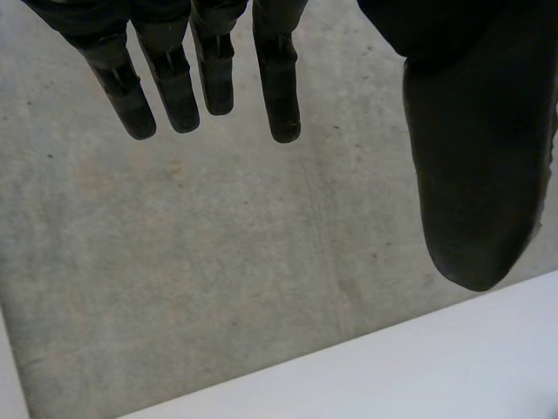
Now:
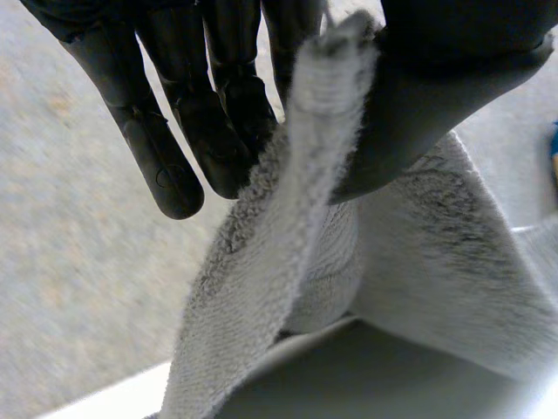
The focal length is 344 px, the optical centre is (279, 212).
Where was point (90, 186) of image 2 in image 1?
[197, 233]
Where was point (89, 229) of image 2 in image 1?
[197, 267]
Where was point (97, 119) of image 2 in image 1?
[201, 178]
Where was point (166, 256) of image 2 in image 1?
[255, 287]
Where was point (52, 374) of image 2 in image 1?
[174, 373]
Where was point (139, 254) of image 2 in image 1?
[233, 286]
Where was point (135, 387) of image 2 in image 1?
[230, 391]
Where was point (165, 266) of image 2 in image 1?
[253, 296]
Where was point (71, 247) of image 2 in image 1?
[185, 281]
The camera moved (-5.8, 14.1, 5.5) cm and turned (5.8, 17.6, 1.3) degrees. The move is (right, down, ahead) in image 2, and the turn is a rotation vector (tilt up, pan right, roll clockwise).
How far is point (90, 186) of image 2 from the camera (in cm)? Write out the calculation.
Same point in image 1: (197, 233)
Lens distortion: small
Without the rotation = (197, 233) rotated by (-5.8, -17.6, -1.3) degrees = (71, 277)
Parallax in y = 277 − 186 = 91 px
Pixels from centre = 277 − 212 = 65 px
Depth = (focal length × move down − pixels from centre × move ahead) ÷ parallax = (344 × 14.1 − 65 × 5.5) ÷ 91 = (4850.4 − 357.5) ÷ 91 = 4492.9 ÷ 91 = 49.4 cm
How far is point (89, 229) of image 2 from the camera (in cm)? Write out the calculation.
Same point in image 1: (197, 267)
Lens distortion: small
Without the rotation = (197, 267) rotated by (-5.8, -17.6, -1.3) degrees = (70, 317)
Parallax in y = 317 − 229 = 88 px
Pixels from centre = 317 − 212 = 105 px
Depth = (focal length × move down − pixels from centre × move ahead) ÷ parallax = (344 × 14.1 − 105 × 5.5) ÷ 88 = (4850.4 − 577.5) ÷ 88 = 4272.9 ÷ 88 = 48.6 cm
